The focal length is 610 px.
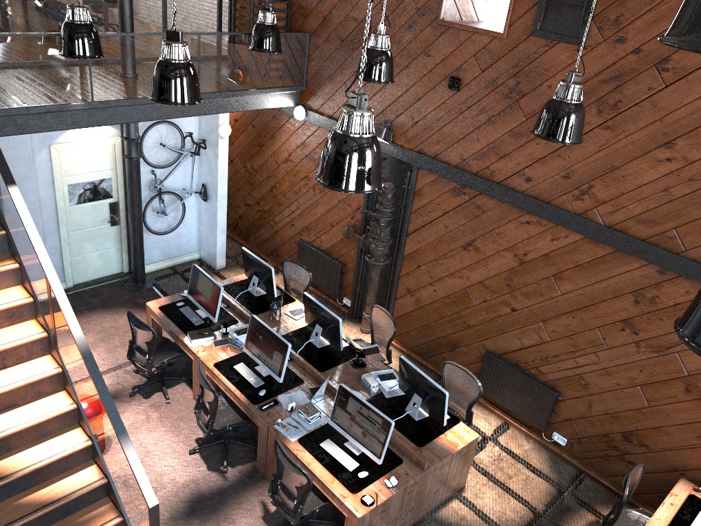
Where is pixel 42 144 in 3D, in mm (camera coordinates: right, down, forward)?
(-4141, -1597, 8186)

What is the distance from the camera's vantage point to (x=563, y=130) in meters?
5.15

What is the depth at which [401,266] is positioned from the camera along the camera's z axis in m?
8.49

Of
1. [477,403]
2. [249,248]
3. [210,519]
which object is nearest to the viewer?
[210,519]

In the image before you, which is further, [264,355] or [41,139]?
[41,139]

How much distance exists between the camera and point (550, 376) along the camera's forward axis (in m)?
7.18

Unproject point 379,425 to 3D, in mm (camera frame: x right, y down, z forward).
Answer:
(274, 1520, 5713)

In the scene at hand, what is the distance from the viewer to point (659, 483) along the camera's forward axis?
6537 millimetres

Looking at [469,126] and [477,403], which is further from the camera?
[477,403]

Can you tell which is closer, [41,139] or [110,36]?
[110,36]

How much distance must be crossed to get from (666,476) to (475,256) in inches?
124

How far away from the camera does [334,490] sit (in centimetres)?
555

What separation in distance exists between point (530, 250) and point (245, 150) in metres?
5.54

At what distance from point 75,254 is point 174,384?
9.71 ft

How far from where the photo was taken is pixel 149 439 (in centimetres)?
681

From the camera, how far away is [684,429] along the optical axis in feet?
20.3

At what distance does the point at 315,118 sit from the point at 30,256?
15.7 ft

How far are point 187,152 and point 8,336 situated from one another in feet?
15.6

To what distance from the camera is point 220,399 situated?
6809 millimetres

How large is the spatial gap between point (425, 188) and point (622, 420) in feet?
11.6

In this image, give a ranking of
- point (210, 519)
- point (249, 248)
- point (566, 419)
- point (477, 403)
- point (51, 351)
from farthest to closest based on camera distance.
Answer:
point (249, 248), point (477, 403), point (566, 419), point (210, 519), point (51, 351)

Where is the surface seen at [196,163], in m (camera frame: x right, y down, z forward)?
(-2.49, -1.60, 9.82)

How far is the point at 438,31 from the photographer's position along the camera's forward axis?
23.3ft
